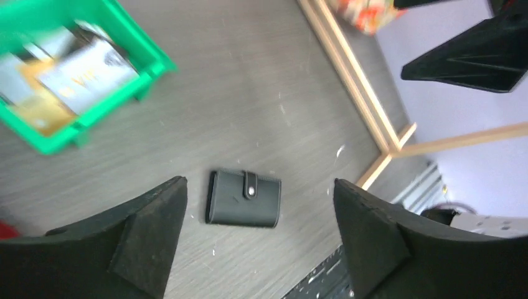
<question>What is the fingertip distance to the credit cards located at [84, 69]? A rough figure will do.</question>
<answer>About 11 inches from the credit cards located at [84, 69].</answer>
